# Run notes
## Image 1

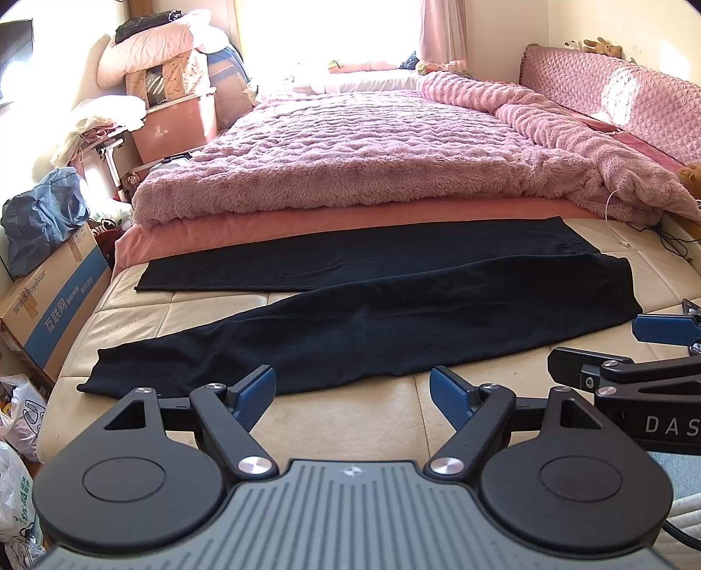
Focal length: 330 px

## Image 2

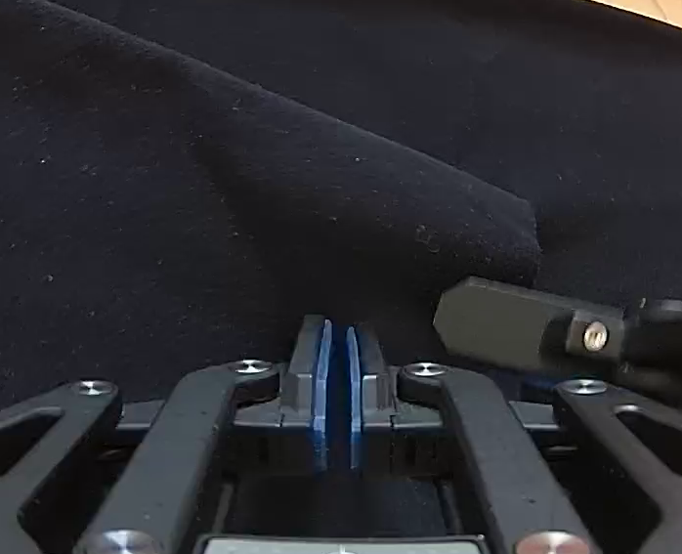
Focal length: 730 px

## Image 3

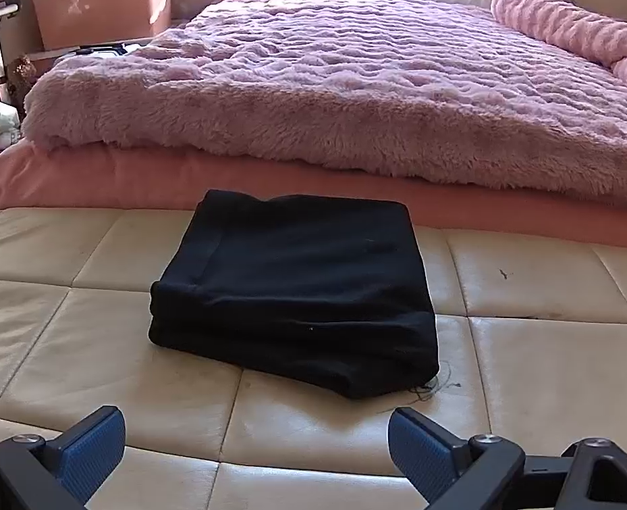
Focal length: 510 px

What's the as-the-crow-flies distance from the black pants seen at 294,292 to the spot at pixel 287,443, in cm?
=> 13.2 centimetres
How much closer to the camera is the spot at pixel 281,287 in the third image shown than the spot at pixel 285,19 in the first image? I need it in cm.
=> 130.0 centimetres
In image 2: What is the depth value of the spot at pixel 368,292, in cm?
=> 17.5 centimetres
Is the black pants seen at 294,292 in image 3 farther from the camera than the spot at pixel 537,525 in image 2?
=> yes
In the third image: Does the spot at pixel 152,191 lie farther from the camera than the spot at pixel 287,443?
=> yes
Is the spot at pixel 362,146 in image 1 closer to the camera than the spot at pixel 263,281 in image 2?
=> no
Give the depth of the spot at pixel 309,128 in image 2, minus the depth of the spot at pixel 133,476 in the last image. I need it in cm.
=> -13.2 centimetres
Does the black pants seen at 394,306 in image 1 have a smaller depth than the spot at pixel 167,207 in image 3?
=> yes
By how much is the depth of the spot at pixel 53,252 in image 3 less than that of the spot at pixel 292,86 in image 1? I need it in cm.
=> 140.1 centimetres
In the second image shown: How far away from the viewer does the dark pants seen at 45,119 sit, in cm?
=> 15.3 centimetres
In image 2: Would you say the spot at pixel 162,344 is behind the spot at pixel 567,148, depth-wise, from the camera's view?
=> no
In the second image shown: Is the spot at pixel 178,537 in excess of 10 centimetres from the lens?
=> no
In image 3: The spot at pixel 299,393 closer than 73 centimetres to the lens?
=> yes
